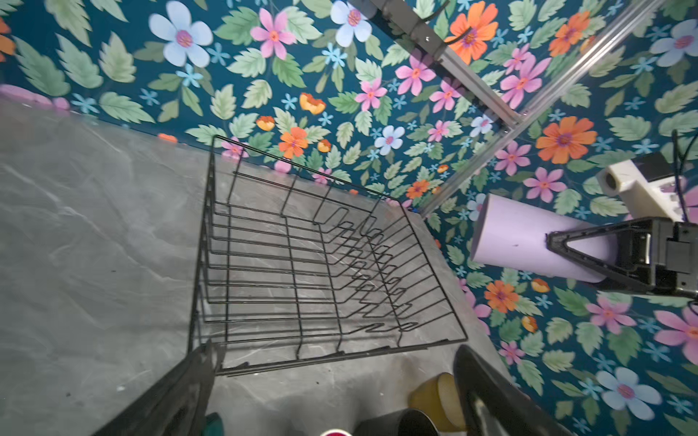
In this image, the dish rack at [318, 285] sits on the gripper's left.
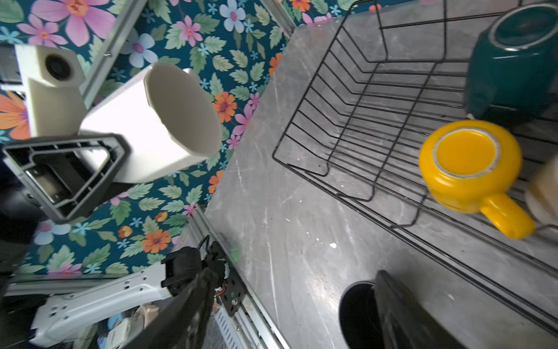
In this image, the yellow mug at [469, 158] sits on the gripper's right.
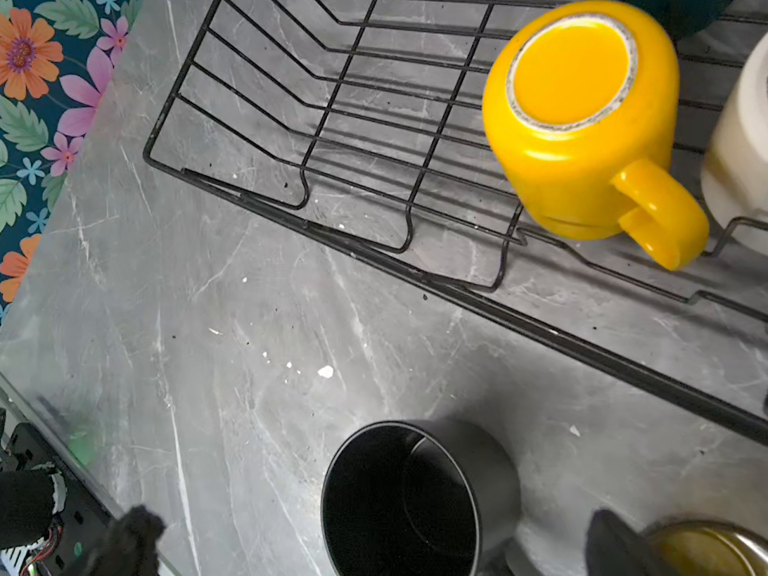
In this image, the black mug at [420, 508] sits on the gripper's right.
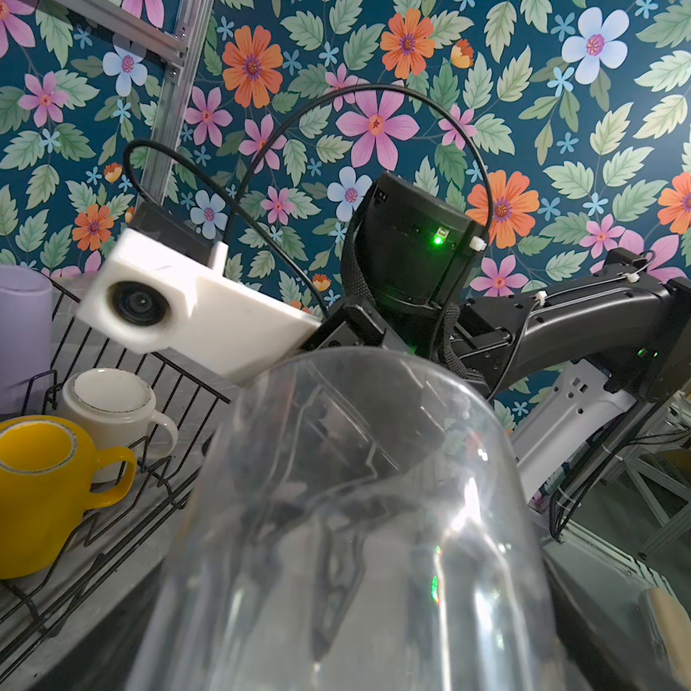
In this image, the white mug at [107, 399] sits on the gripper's left.
